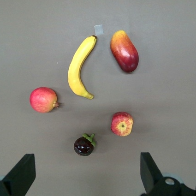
1. how far to the pomegranate @ (43,99) from gripper tips in each direction
Answer in inches. Roughly is fine. Count right and up and forward as positive.
[-6, 0, 14]
2. how far to the banana @ (79,66) from gripper tips in each direction
Answer in inches. Roughly is fine. Count right and up and forward as positive.
[-2, 4, 14]
3. how far to the oblong red-yellow fruit @ (124,51) from gripper tips in each direction
Answer in inches. Roughly is fine. Use signs: + is right and up and forward.
[3, 5, 13]
4. The dark mangosteen @ (84,145) is on the left or the right of the end effector?
left
5. How far must I push the gripper forward so the fingertips line up with the dark mangosteen @ (84,145) (inches)? Roughly is fine.
14
